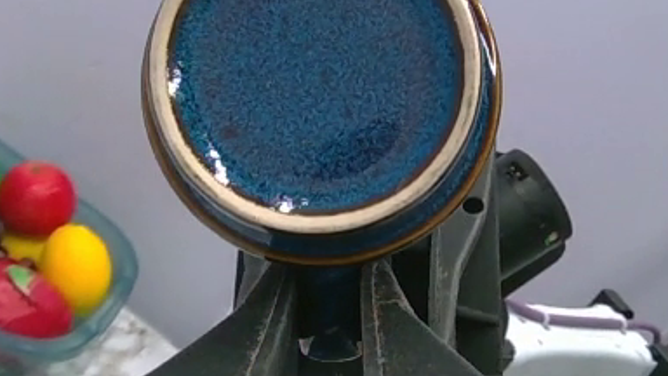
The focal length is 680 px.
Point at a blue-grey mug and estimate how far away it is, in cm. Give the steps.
Pixel: (319, 89)
Edges: (143, 85), (500, 85)
Span in pixels = 500 - 143 = 357 px
True span ≈ 5.5 cm
Distance from the camera = focal length · true span / span in pixels = 680 · 5.5 / 357 = 10.5 cm
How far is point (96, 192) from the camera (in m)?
0.832
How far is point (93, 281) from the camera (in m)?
0.666
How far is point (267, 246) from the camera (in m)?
0.108
